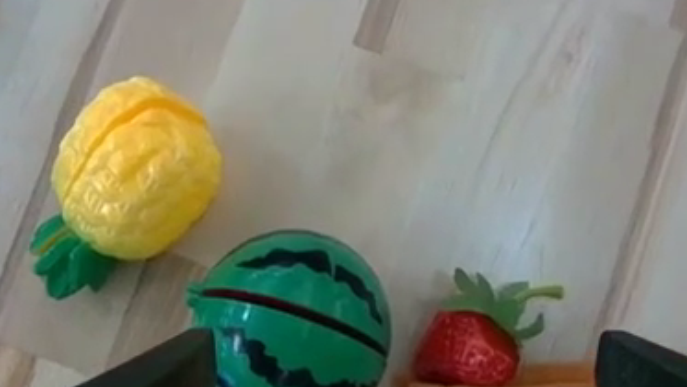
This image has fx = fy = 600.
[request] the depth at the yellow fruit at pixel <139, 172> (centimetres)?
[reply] 17.9 cm
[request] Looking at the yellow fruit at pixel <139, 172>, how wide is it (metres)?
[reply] 0.045 m
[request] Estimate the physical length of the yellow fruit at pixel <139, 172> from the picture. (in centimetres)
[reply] 7.5 cm
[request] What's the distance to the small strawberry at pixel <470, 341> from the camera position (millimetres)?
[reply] 188 mm
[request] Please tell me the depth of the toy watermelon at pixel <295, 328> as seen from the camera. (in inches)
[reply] 6.4 in
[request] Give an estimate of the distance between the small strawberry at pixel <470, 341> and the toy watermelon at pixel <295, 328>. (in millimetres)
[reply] 59 mm
